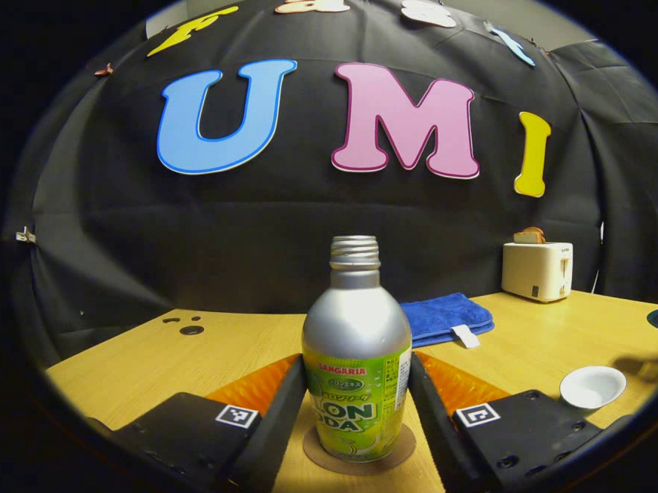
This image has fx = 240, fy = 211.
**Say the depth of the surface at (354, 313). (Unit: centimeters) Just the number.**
10.4

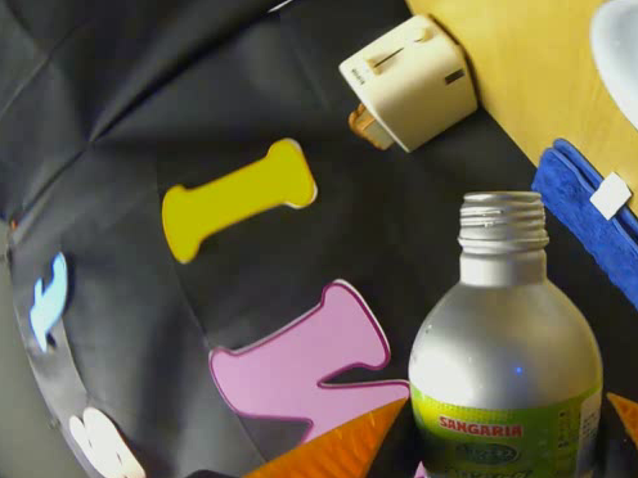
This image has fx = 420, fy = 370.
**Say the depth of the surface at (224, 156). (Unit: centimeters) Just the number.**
66.7

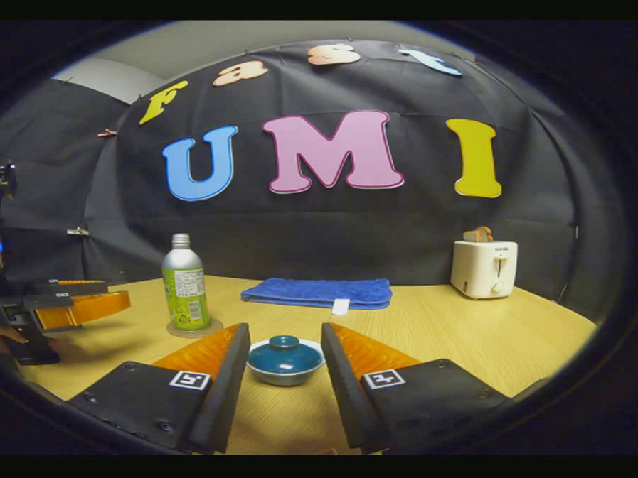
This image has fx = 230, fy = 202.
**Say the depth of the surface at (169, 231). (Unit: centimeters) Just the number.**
68.0

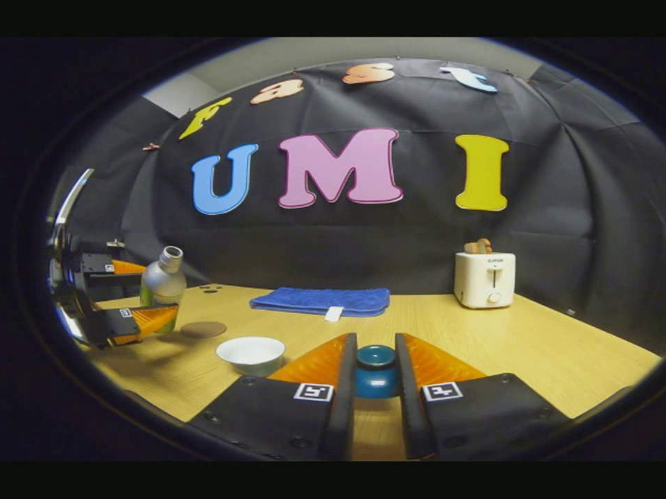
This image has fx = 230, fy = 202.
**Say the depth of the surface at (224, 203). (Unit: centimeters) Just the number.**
69.4

